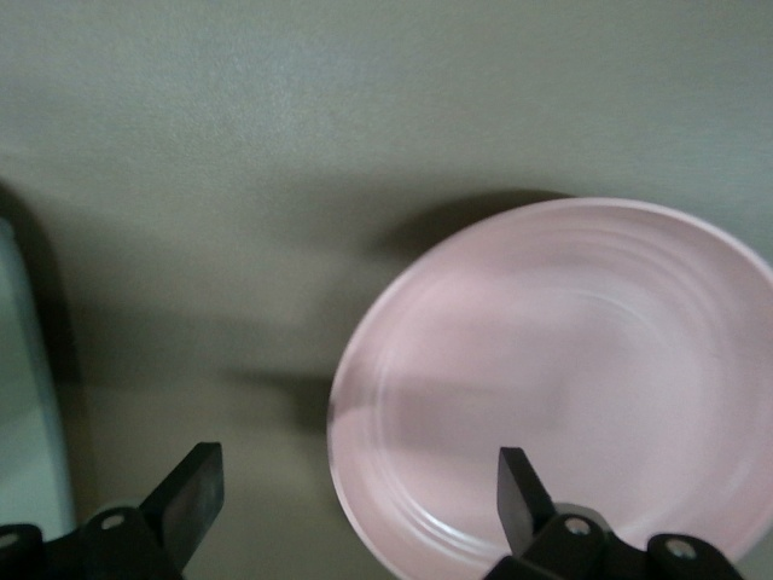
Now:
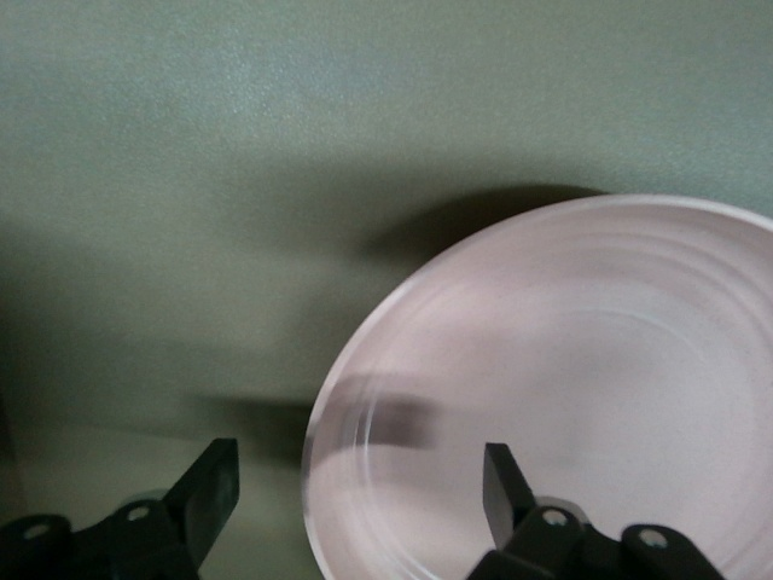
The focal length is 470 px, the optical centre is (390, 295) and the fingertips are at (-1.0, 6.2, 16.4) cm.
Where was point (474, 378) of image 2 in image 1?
[468, 354]
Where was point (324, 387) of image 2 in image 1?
[340, 363]
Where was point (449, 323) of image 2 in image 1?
[447, 305]
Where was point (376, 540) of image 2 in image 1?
[393, 498]
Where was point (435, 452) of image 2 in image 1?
[438, 420]
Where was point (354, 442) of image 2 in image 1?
[369, 411]
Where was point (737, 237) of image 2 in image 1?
[679, 234]
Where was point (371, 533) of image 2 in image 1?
[389, 491]
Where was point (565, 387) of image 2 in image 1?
[546, 359]
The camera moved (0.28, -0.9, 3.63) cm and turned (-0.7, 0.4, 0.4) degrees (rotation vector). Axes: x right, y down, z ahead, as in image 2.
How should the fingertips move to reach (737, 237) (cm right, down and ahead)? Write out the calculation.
Match in image 1: (679, 234)
Lens distortion: small
With the camera's turn undone = (679, 234) rotated by (0.7, -0.4, -0.4) degrees = (675, 226)
Parallax in x = 675 - 737 = -62 px
Pixels from centre = 675 - 390 = 285 px
Depth = (focal length · move right - pixels from centre · move ahead) / parallax = (470 · 0.28 - 285 · 3.63) / (-62) = (131.6 - 1034.55) / (-62) = -902.95 / (-62) = 14.6 cm
Right of the camera ≈ 11.0 cm
Down from the camera ≈ -1.8 cm
From the fingertips = (right, down, depth) - fingertips = (11.0, -1.8, 14.6) - (-1.0, 6.2, 16.4) = (12.0, -8.0, -1.8) cm
Would the fingertips close on that exact spot? no
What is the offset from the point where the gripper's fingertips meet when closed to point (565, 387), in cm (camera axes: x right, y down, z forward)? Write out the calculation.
Match in image 1: (546, 359)
Lens distortion: small
With the camera's turn undone = (546, 359) rotated by (0.7, -0.4, -0.4) degrees = (543, 352)
Parallax in y = 352 - 387 = -35 px
Pixels from centre = 352 - 295 = 57 px
Depth = (focal length · move down - pixels from centre · move ahead) / parallax = (470 · (-0.9) - 57 · 3.63) / (-35) = (-423 - 206.91) / (-35) = -629.91 / (-35) = 18.0 cm
Right of the camera = (x - centre x) · depth / focal length = (565 - 390) · 18.0 / 470 = 6.7 cm
Down from the camera = (y - centre y) · depth / focal length = (387 - 295) · 18.0 / 470 = 3.5 cm
From the fingertips = (right, down, depth) - fingertips = (6.7, 3.5, 18.0) - (-1.0, 6.2, 16.4) = (7.7, -2.7, 1.6) cm
Would the fingertips close on that exact spot? no
